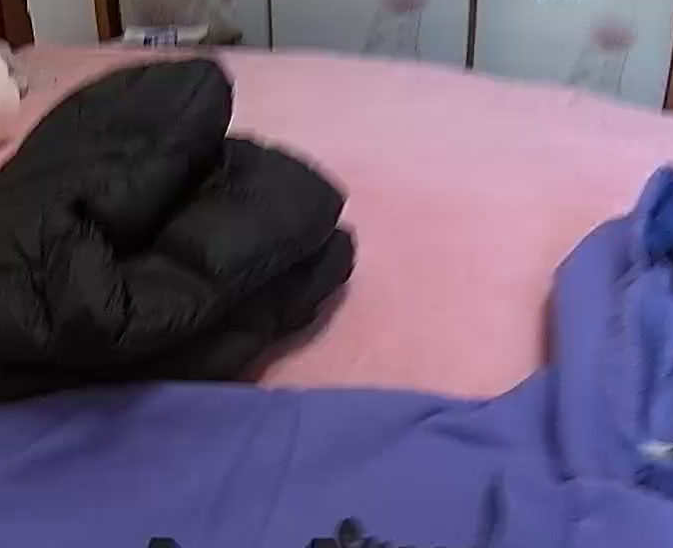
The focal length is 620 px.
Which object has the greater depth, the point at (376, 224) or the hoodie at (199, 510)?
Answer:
the point at (376, 224)
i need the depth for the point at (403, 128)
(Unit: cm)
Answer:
roughly 94.6 centimeters
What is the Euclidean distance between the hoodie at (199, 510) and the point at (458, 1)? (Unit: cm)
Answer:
roughly 195.6 centimeters
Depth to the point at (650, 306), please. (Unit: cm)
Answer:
roughly 42.8 centimeters
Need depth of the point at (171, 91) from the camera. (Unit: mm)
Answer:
roughly 424 millimeters
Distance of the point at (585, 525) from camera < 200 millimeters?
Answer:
no
